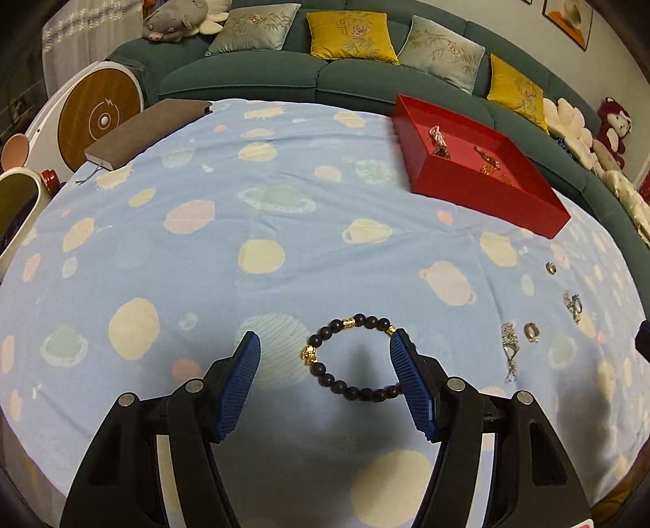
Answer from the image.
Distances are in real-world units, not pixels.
(1) Give me the direct distance from pixel <206, 380> to pixel <274, 427>.
Solution: around 5.9 centimetres
(2) i need the depth for pixel <274, 427>
Solution: around 11.5 centimetres
(3) I want to know how far pixel <138, 301> is from pixel <376, 188>.
Solution: around 23.4 centimetres
